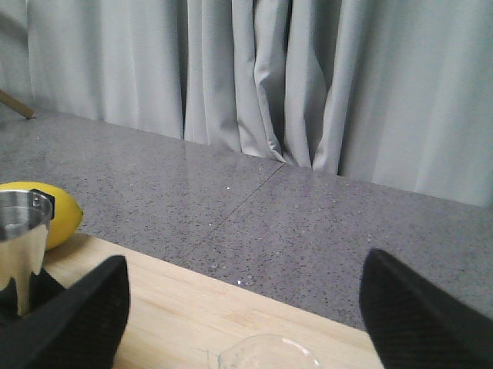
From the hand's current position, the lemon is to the left.
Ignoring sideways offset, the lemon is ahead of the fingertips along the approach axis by 7.9 inches.
